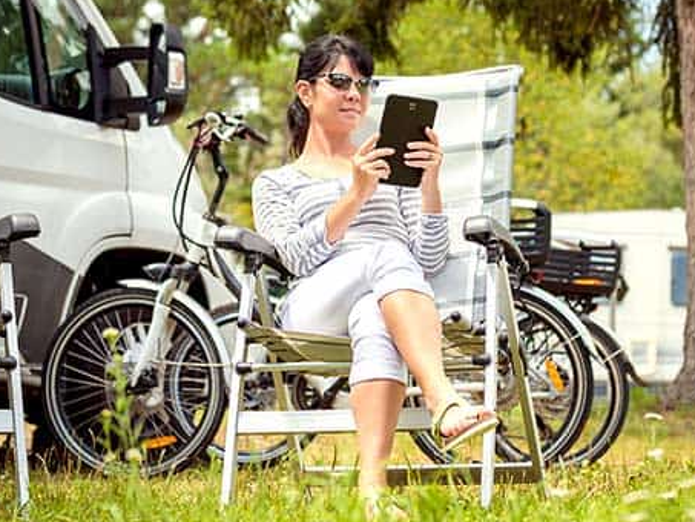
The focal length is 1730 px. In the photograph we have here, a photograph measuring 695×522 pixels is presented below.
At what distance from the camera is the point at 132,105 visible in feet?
20.9

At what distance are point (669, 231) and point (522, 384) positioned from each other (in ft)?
56.0

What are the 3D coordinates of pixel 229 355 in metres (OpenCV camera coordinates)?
(-0.41, 0.33, 6.00)

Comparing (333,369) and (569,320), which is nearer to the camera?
(333,369)

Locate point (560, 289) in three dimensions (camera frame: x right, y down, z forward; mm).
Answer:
(943, 126, 7609)

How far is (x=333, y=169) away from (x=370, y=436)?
1.01 metres

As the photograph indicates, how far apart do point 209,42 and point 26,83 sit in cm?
2404

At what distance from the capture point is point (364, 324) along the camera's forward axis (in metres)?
4.21

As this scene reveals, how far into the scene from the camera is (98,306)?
6.01 m

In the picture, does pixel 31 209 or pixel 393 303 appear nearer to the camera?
pixel 393 303

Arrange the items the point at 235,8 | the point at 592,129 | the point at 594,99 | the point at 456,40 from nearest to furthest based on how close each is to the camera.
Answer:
the point at 235,8 → the point at 456,40 → the point at 592,129 → the point at 594,99

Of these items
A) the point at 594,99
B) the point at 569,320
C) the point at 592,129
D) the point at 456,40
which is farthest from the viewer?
the point at 594,99

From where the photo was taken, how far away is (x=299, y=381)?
578cm

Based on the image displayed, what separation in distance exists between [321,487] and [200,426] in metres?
1.63

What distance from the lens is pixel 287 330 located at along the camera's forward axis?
4.44 metres

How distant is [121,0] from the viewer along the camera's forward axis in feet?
81.7

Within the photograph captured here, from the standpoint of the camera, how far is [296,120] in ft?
16.4

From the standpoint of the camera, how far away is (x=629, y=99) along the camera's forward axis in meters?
46.4

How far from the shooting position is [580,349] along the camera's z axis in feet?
19.0

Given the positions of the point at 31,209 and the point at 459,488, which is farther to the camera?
the point at 31,209

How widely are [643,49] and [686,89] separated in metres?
3.14

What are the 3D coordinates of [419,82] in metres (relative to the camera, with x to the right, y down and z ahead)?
(0.23, -0.57, 5.49)

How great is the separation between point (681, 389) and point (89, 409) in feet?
14.6
